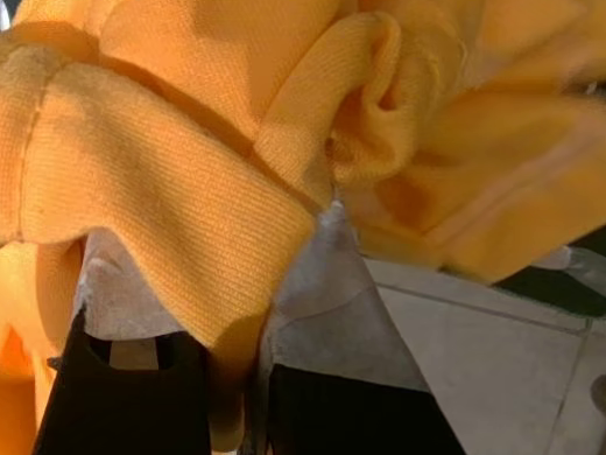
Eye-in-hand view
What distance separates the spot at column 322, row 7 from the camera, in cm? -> 10.3 cm.
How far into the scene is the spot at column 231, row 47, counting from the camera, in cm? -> 9.7 cm.
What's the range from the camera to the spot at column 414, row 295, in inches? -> 25.7 in.
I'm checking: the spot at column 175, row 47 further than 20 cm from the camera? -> No.
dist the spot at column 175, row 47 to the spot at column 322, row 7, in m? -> 0.021 m.
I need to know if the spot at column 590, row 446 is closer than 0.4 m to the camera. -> No.
